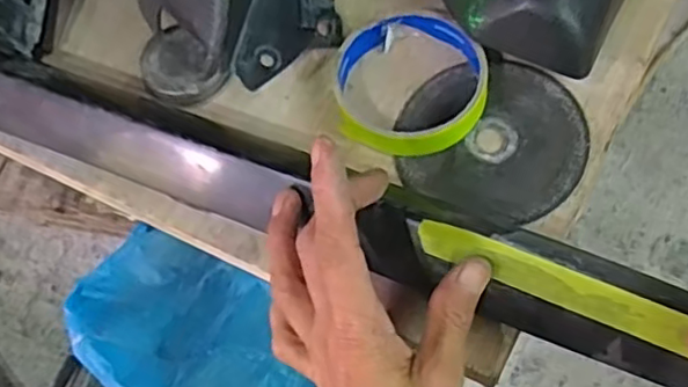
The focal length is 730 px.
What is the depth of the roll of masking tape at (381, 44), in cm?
39.8
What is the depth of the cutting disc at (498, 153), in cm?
39.9
